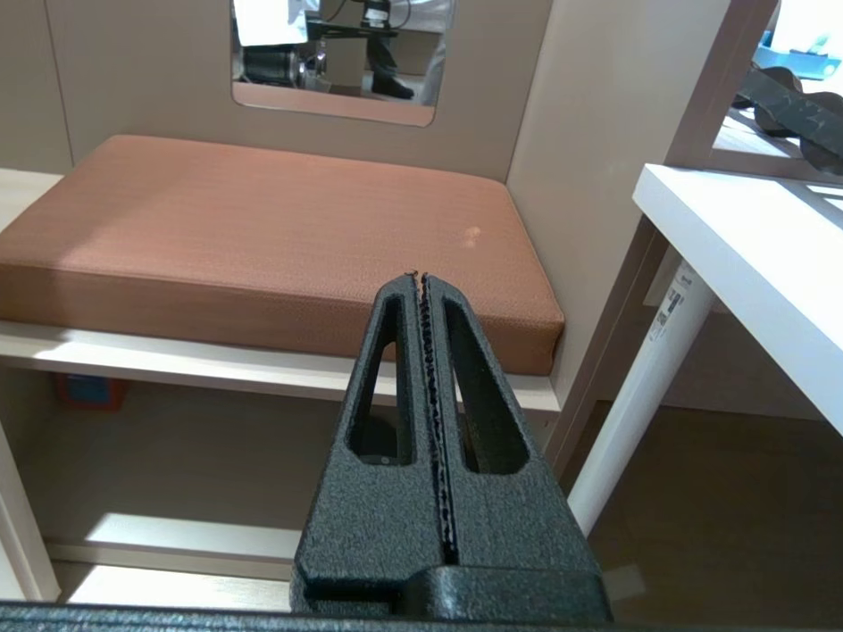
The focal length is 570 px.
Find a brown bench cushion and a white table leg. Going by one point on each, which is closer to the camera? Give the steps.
Brown bench cushion: at (203, 242), depth ≈ 70.5 cm
White table leg: at (687, 302), depth ≈ 49.2 cm
Comparison: 49.2 < 70.5
Closer to the camera: white table leg
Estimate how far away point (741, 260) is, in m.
0.365
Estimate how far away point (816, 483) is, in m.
1.208
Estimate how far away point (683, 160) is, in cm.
49.6
